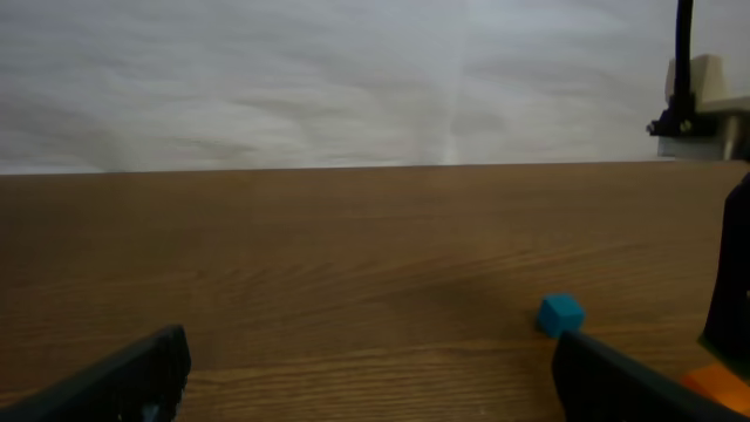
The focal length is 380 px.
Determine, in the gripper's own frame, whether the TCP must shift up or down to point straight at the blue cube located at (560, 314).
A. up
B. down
B. down
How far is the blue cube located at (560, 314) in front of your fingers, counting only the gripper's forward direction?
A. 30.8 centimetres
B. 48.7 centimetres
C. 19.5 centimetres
C. 19.5 centimetres
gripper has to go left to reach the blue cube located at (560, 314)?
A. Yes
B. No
B. No
